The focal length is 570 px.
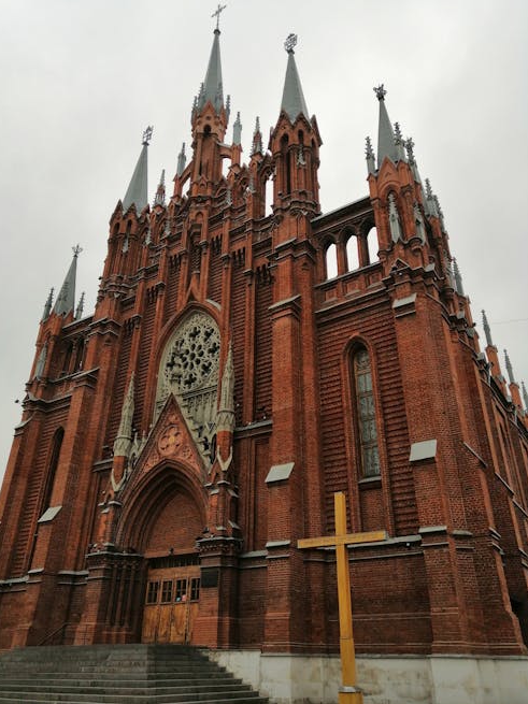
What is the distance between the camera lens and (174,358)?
2454 centimetres

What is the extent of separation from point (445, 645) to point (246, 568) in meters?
6.54

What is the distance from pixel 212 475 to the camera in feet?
62.0

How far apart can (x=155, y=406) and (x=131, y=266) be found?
9050mm

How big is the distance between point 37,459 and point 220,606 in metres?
13.5

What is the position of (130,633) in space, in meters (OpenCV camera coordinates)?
(-4.55, 9.61, 19.54)

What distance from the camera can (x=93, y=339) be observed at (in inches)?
1065

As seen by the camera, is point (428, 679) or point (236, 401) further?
point (236, 401)

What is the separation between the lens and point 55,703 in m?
12.9

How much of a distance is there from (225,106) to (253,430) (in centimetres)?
2227

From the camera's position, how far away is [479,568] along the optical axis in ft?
47.6

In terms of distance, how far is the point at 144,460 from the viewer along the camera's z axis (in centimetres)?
2147

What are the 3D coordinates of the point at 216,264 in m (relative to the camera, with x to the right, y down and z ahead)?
(-2.11, -3.88, 25.45)

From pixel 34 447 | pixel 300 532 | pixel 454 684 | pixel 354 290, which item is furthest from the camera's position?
pixel 34 447

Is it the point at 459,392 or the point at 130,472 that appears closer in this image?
the point at 459,392

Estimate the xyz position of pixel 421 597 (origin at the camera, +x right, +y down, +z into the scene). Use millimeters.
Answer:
(4007, 6257, 14638)

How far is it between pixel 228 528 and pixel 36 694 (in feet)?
21.7

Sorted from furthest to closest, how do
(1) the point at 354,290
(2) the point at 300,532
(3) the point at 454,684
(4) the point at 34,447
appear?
(4) the point at 34,447, (1) the point at 354,290, (2) the point at 300,532, (3) the point at 454,684

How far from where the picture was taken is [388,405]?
17.6 metres

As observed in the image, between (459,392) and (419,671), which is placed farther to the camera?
(459,392)

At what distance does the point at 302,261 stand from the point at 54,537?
14.3 meters

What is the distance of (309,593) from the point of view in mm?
16014

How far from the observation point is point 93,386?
25.8 metres
